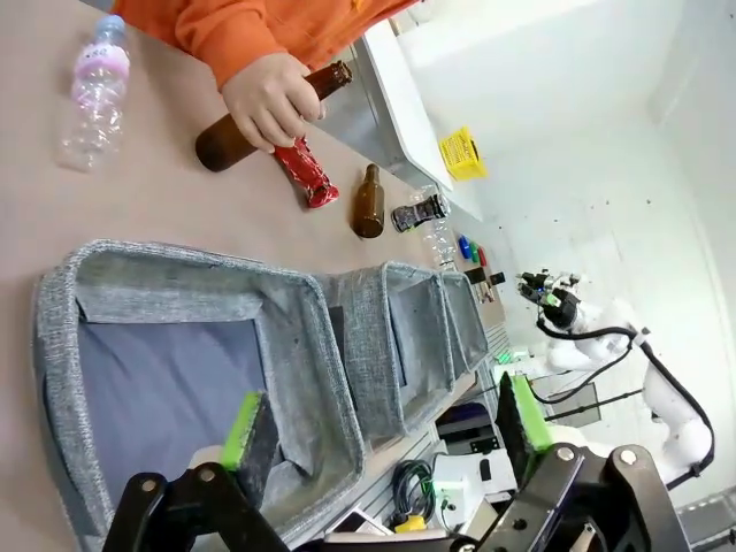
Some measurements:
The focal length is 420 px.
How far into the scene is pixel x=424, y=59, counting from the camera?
1.94 metres
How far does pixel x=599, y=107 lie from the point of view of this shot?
2.73 metres
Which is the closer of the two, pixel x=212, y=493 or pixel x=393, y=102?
pixel x=212, y=493
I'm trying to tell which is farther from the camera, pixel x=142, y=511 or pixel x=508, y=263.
pixel x=508, y=263
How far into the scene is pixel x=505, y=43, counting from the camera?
1.86 metres
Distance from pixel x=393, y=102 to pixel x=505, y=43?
1.02 metres
